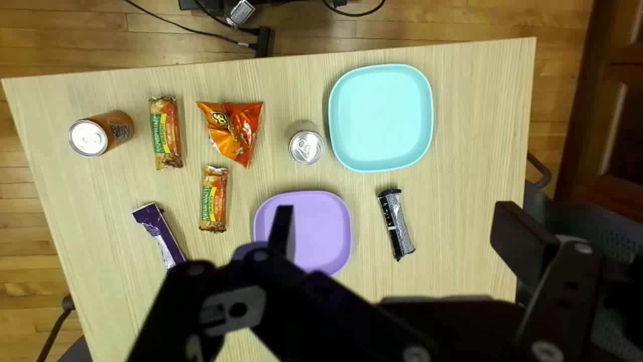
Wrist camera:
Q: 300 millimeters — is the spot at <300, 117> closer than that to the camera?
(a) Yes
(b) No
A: b
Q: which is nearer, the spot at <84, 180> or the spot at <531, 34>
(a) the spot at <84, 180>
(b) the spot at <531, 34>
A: a
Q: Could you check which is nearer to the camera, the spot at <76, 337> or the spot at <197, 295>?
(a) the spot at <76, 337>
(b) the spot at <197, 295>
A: b
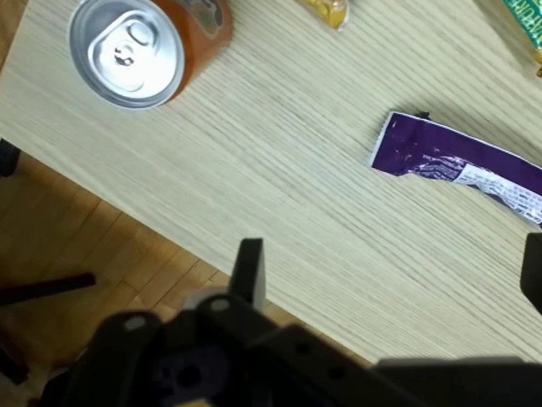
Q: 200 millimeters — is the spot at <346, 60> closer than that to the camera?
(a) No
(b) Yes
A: a
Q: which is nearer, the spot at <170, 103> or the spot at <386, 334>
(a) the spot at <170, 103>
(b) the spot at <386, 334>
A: a
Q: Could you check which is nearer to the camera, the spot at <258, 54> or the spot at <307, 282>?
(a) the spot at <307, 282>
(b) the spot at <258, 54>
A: b
